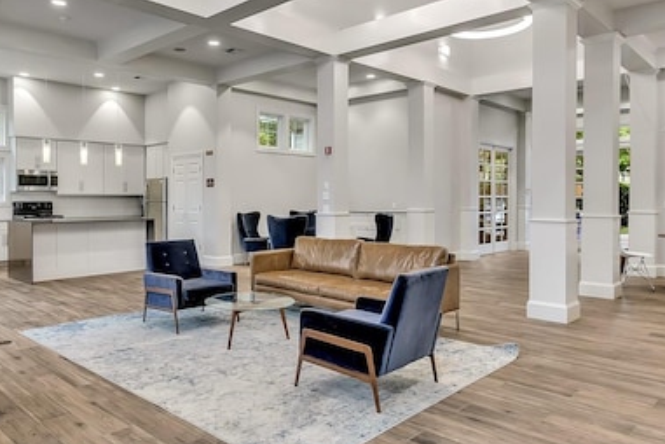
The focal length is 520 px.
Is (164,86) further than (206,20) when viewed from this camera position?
Yes

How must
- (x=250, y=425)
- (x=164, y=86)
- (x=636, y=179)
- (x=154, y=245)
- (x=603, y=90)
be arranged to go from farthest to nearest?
(x=164, y=86) > (x=636, y=179) > (x=603, y=90) > (x=154, y=245) > (x=250, y=425)

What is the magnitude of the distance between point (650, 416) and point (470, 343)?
157 cm

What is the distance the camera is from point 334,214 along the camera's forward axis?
7630mm

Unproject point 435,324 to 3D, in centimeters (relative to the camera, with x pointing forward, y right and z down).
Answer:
(359, 68, 69)

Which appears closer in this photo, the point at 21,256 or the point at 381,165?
the point at 21,256

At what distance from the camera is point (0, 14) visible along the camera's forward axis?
610 cm

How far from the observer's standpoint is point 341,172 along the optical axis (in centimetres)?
770

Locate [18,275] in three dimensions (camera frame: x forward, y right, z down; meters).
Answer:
(7.54, -4.86, 0.82)

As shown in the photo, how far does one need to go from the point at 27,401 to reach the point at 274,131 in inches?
326

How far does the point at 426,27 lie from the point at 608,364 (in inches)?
173

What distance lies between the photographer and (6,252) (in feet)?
30.4

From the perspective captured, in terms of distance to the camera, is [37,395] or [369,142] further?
[369,142]

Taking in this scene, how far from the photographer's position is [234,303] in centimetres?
429

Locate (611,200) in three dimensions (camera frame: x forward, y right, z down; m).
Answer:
(6.69, 3.35, -0.26)

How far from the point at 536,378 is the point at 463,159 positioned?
7.59m

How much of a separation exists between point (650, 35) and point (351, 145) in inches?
232

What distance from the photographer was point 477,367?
3.94 m

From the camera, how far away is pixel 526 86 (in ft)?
32.3

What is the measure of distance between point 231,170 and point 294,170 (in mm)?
1849

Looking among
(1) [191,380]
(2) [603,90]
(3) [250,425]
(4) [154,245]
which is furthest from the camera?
(2) [603,90]

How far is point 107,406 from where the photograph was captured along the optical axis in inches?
119

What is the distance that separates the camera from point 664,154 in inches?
344
